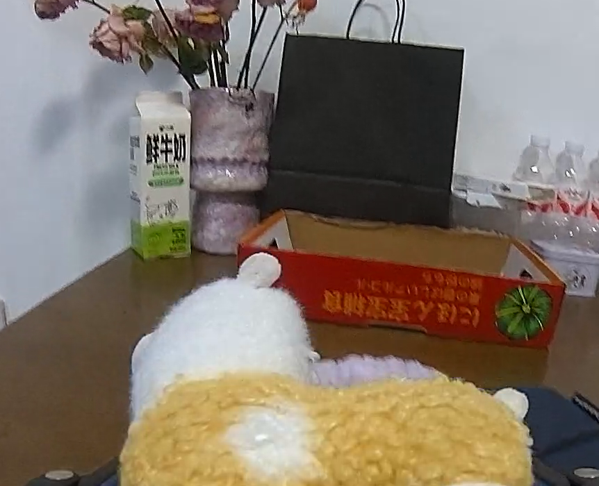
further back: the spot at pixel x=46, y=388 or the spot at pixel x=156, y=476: the spot at pixel x=46, y=388
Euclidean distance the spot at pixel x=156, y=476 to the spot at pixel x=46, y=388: 0.311 meters
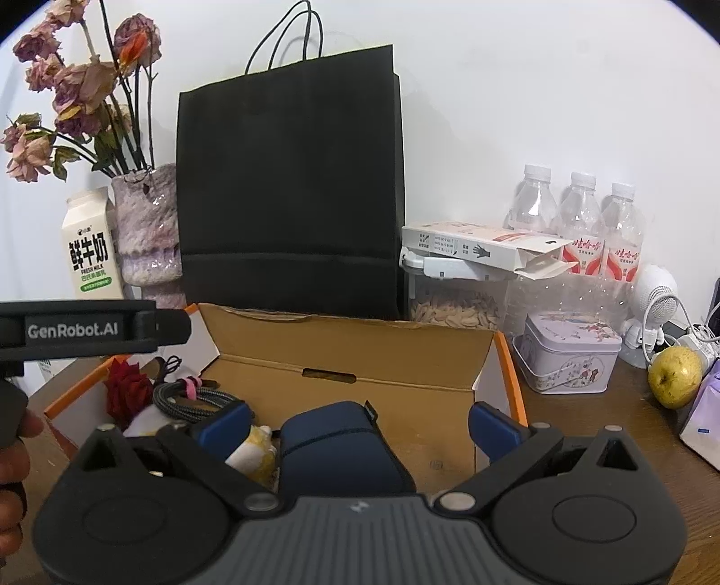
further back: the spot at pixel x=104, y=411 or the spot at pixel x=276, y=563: the spot at pixel x=104, y=411
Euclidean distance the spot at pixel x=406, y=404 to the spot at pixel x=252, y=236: 0.225 meters
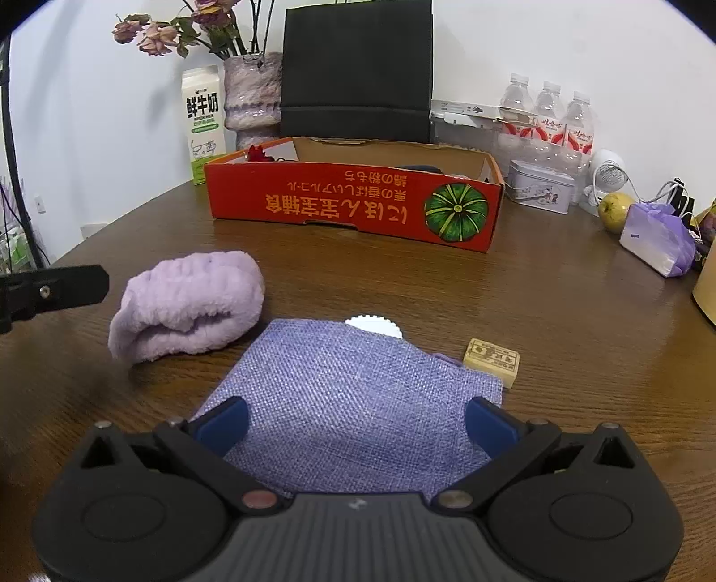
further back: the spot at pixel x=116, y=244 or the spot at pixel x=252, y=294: the spot at pixel x=116, y=244
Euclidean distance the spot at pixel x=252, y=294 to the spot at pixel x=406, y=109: 0.421 meters
